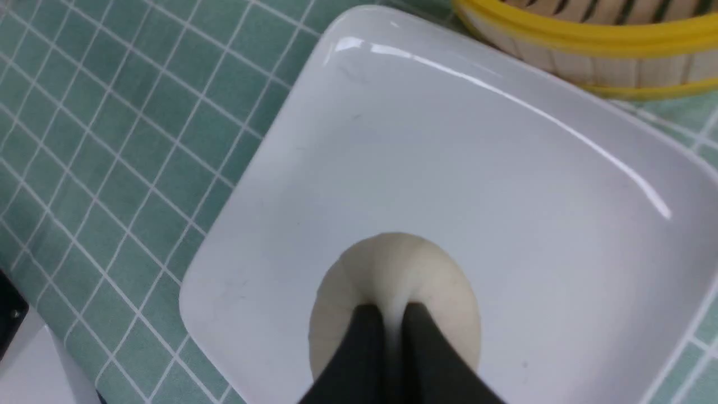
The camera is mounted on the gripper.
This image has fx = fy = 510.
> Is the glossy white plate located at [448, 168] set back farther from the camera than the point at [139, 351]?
no
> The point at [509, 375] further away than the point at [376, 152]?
no
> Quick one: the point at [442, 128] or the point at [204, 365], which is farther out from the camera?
the point at [204, 365]
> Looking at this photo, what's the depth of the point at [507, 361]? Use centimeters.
26.0 cm
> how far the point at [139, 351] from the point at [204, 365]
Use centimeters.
6.8 cm
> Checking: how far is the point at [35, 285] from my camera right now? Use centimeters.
47.0 cm
